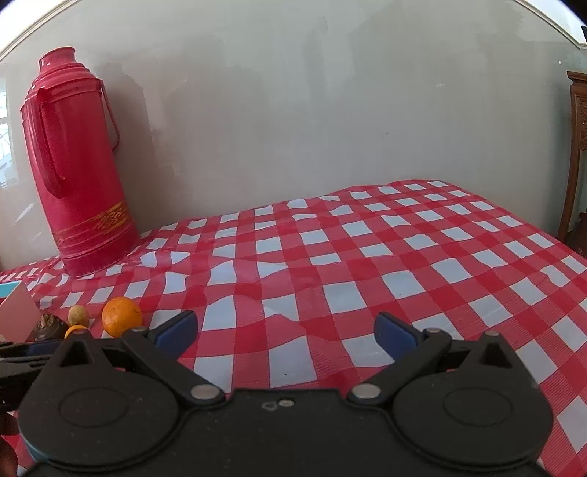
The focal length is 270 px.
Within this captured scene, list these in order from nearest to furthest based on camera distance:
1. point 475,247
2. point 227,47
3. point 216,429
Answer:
point 216,429, point 475,247, point 227,47

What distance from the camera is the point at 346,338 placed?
0.183 metres

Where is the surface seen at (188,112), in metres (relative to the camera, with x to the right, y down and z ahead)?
(-0.165, -0.229, 0.396)

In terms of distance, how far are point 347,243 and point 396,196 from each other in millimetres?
177

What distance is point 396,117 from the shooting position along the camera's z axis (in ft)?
1.436

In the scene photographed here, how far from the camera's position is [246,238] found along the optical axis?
0.354 m

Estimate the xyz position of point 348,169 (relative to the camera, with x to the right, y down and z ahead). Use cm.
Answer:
(11.1, -14.4, 47.2)

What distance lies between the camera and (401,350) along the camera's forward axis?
0.099 metres

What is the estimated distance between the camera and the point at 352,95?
415 mm

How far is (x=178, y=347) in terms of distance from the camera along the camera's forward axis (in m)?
0.105

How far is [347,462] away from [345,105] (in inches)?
19.26

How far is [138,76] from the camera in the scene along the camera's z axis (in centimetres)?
35.1

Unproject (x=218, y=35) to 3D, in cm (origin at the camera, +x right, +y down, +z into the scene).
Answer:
(-11.4, -35.6, 34.2)

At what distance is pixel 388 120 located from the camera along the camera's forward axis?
0.439 meters

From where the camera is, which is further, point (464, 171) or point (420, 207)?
point (464, 171)

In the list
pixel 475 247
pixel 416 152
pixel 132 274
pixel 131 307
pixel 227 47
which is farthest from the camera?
pixel 416 152

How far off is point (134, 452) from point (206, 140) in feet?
1.507

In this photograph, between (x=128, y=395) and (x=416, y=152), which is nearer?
(x=128, y=395)

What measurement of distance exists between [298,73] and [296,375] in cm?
44.0

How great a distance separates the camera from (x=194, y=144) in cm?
42.1

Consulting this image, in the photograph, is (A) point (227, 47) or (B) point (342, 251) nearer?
(B) point (342, 251)

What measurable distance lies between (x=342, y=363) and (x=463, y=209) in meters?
0.317

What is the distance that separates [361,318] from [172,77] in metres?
0.453
